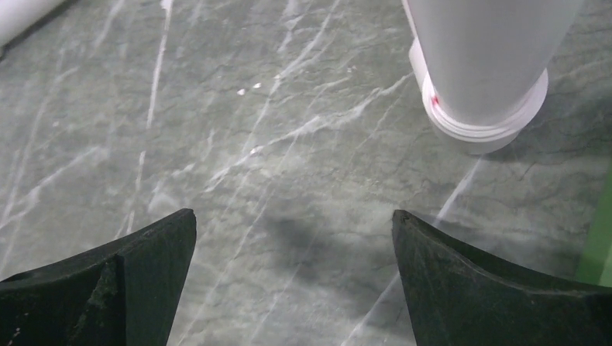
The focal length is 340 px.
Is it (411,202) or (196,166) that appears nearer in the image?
(411,202)

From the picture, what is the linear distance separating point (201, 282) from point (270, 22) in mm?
154

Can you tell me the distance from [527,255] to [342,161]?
0.087 m

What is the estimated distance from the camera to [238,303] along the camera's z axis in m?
0.184

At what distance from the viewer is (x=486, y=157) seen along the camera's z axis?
14.1 cm

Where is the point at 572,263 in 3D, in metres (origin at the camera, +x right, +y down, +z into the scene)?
(0.102, 0.035, 0.127)

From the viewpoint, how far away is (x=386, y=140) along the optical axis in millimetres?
158

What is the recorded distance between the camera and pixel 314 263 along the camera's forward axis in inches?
6.61

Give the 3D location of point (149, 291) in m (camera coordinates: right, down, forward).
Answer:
(-0.050, 0.038, 0.107)

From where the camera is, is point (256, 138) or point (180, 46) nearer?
point (256, 138)

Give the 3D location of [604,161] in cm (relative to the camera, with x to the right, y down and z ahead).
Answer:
(11.2, -0.4, 12.5)

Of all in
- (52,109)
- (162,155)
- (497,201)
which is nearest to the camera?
(497,201)

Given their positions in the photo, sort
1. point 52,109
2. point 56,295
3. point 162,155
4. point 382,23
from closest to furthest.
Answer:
point 56,295 < point 382,23 < point 162,155 < point 52,109

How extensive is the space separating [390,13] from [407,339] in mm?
151

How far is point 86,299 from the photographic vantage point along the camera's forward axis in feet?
0.252

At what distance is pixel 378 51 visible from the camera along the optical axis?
6.40 inches

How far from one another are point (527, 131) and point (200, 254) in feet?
0.578

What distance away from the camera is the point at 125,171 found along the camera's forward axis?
227 mm

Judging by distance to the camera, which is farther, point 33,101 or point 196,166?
point 33,101

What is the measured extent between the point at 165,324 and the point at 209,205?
0.085 metres

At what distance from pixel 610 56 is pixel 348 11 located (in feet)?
0.360

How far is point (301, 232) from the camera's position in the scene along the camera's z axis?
0.564ft

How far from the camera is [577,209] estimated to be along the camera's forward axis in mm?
127
